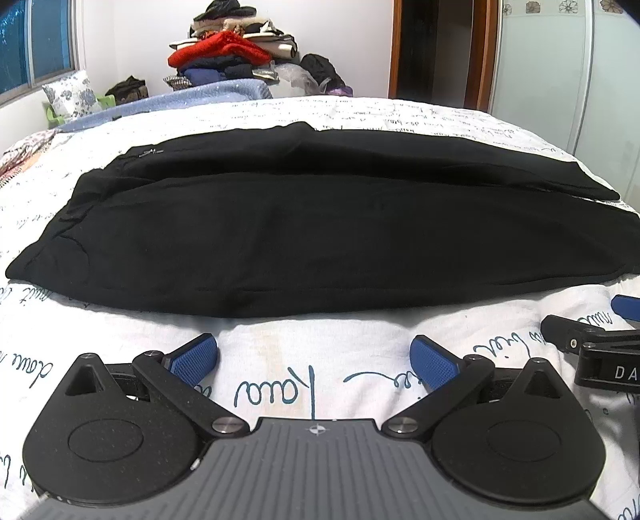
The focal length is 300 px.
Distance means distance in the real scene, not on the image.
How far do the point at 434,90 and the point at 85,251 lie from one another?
159.86 inches

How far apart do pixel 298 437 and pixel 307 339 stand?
0.282 ft

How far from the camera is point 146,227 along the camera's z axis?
8.43 inches

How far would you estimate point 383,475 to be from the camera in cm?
4.7

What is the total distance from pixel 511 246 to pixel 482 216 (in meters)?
0.043

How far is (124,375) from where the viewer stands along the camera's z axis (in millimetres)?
85

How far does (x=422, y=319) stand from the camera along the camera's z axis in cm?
15.7

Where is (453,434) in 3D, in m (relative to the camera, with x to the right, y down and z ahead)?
(0.031, 0.037, 0.055)

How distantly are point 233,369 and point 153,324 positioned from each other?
0.193 ft

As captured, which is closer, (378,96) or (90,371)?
(90,371)

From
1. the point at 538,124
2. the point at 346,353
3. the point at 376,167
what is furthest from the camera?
the point at 538,124

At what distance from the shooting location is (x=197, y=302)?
0.499 ft

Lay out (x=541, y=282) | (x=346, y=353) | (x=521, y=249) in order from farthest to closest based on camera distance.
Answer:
(x=521, y=249) → (x=541, y=282) → (x=346, y=353)

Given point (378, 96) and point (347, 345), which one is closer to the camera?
point (347, 345)

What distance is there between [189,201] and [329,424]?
0.230m

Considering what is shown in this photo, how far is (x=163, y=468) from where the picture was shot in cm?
4.3

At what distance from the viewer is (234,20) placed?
1.448m

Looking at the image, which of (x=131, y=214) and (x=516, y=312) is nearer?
(x=516, y=312)

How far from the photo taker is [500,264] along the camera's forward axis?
182 millimetres

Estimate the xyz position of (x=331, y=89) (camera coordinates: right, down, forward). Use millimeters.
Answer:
(118, -1323, 1908)

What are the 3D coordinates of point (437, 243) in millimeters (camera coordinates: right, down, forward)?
(86, -19, 199)

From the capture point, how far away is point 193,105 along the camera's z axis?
959mm

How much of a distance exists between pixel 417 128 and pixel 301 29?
215.8 centimetres
